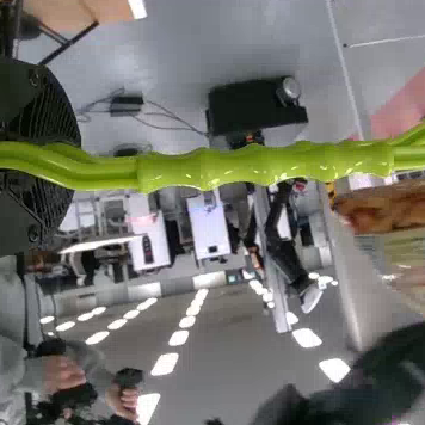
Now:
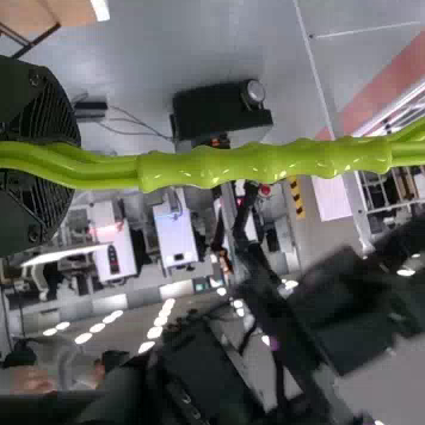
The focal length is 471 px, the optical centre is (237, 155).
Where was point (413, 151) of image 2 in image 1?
moved
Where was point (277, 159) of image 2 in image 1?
moved
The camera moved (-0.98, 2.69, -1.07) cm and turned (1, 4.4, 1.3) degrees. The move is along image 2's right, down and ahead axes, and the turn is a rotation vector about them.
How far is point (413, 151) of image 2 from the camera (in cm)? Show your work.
Match in image 1: it moved, so can't triangulate
Estimated depth: about 17.9 cm
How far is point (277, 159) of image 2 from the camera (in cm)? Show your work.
Match in image 1: it moved, so can't triangulate
Estimated depth: about 17.0 cm
